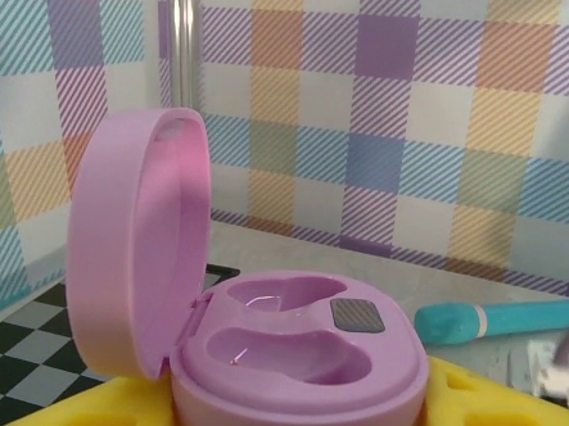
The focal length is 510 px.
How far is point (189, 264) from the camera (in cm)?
10.0
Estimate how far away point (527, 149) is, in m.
0.703
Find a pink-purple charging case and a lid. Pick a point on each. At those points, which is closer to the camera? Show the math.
Pink-purple charging case: pixel (330, 416), depth ≈ 6.0 cm
Lid: pixel (158, 172), depth ≈ 8.6 cm
Compare the depths: 6.0 < 8.6
Answer: pink-purple charging case
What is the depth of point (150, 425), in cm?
6.4
